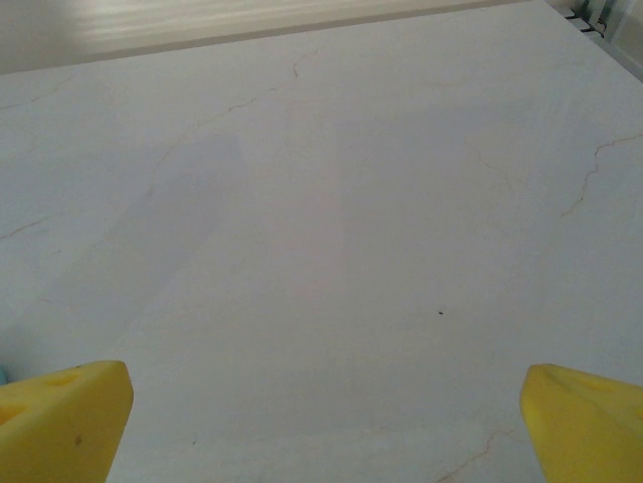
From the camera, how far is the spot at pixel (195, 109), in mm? 307mm
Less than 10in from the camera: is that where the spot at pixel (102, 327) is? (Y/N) Y
